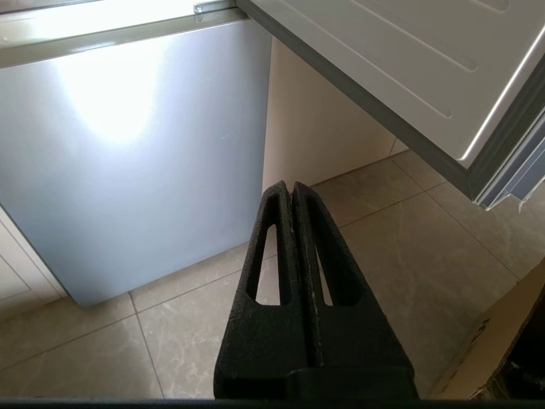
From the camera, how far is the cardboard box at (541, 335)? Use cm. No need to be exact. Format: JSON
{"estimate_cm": 99}
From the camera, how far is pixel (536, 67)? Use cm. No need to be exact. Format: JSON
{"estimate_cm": 32}
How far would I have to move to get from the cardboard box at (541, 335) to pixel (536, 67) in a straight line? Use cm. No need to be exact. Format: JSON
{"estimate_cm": 95}
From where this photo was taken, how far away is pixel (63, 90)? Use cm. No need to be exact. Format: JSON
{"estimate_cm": 61}
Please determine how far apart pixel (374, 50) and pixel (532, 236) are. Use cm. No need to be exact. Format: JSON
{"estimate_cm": 125}
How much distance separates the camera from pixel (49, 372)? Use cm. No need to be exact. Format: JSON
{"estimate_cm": 97}
